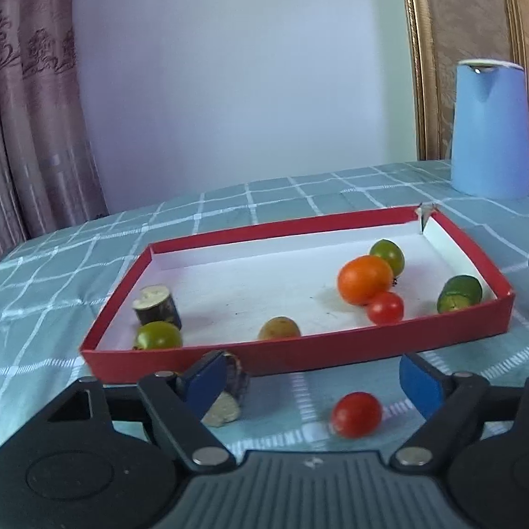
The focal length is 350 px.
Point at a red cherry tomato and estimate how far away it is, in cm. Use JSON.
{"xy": [357, 413], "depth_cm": 16.4}
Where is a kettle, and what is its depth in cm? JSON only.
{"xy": [491, 111], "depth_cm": 44.6}
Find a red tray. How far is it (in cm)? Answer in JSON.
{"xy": [235, 279], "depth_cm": 33.5}
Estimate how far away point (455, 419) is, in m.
0.072
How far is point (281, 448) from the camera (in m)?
0.169
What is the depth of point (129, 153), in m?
1.129
